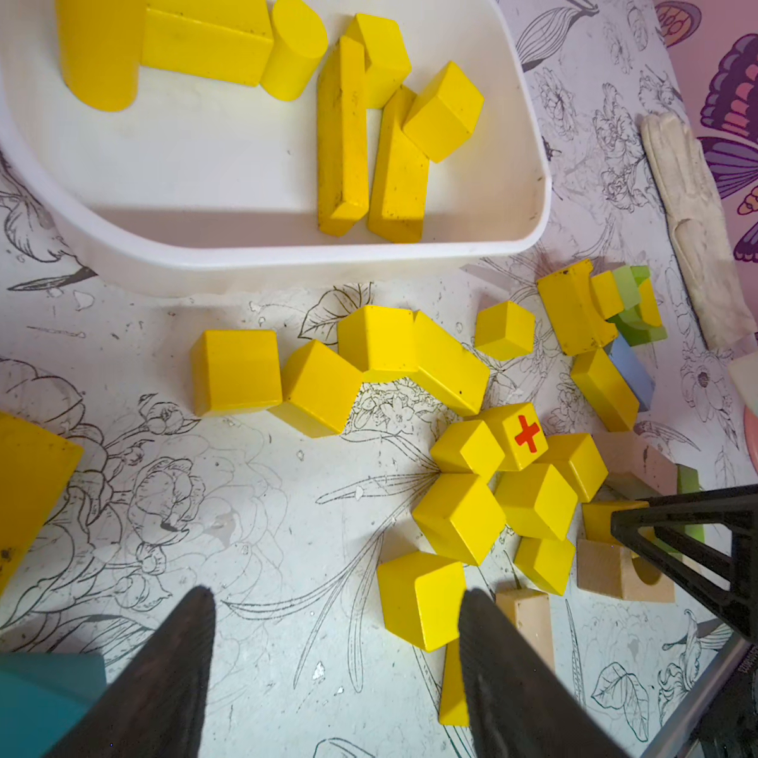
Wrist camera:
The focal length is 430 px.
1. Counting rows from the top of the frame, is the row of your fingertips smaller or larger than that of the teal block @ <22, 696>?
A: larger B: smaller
B
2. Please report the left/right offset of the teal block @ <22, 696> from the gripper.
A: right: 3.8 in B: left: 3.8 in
B
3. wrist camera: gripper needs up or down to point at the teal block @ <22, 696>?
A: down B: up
A
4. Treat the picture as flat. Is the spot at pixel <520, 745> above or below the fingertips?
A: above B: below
B
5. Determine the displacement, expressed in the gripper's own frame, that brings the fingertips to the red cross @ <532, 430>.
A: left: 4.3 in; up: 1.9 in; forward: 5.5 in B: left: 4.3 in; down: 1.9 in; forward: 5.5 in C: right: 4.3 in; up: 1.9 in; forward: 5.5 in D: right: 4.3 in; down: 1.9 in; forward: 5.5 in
D
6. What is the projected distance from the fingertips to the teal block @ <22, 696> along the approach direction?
0.4 in
